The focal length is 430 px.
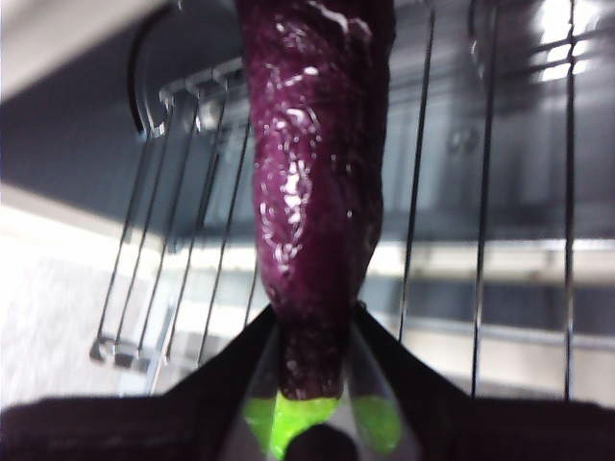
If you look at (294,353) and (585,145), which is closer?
(294,353)

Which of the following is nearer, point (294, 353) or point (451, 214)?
point (294, 353)

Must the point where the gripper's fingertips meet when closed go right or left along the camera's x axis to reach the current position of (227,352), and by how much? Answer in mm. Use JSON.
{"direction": "left", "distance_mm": 19}

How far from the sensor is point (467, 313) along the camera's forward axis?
0.655 feet

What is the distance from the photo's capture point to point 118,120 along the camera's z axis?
0.249 m

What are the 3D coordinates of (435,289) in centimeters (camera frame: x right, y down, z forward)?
(5.9, 3.0, 21.2)

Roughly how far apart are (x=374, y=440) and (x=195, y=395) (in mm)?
44

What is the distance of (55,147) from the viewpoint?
225mm

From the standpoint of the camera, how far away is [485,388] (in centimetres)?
18.6

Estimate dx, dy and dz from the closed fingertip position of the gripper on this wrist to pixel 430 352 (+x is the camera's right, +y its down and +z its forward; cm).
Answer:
(5.5, 3.3, 7.1)

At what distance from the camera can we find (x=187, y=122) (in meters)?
0.281

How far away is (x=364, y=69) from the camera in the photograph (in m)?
0.093

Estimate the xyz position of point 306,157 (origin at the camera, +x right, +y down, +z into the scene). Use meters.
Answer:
(-0.002, -0.016, 0.096)

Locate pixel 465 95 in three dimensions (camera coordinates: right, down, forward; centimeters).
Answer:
(8.0, -7.1, 23.1)

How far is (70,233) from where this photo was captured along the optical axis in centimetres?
24.3

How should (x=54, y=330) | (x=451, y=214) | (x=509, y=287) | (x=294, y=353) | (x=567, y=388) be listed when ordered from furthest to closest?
(x=54, y=330) → (x=451, y=214) → (x=509, y=287) → (x=567, y=388) → (x=294, y=353)

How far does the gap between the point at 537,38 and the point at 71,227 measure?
0.261 metres

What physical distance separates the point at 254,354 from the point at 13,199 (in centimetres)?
18.5

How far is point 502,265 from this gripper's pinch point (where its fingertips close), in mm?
105

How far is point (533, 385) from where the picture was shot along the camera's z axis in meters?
0.176

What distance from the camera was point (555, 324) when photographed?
0.178 meters

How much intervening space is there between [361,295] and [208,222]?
0.381 ft

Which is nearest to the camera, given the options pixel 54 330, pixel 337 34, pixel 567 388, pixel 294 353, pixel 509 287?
pixel 337 34

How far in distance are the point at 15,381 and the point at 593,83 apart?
551 millimetres

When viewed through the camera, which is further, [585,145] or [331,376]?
[585,145]

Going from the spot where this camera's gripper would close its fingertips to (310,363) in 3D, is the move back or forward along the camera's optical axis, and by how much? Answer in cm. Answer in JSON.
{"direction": "back", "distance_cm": 2.4}

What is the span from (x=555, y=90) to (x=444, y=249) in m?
0.089
